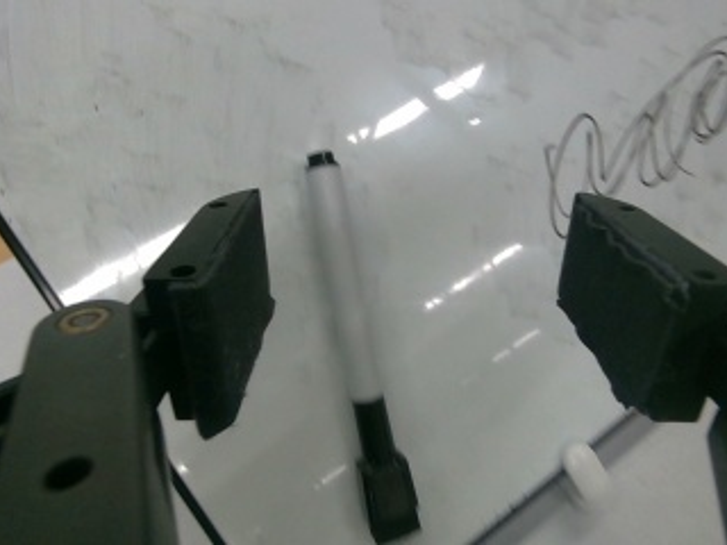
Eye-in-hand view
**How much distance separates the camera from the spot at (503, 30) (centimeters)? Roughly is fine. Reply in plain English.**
By my estimate, the spot at (503, 30) is 17 cm from the camera.

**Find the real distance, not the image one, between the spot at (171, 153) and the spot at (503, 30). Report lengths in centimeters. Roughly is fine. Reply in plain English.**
A string stretched from the spot at (171, 153) to the spot at (503, 30) would measure 12 cm.

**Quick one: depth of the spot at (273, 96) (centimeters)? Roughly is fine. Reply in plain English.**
From the viewpoint of this photo, the spot at (273, 96) is 15 cm away.

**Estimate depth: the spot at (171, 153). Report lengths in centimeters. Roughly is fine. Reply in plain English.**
The distance from the camera to the spot at (171, 153) is 15 cm.

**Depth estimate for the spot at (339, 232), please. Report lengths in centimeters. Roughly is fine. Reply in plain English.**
The spot at (339, 232) lies at roughly 16 cm from the camera.

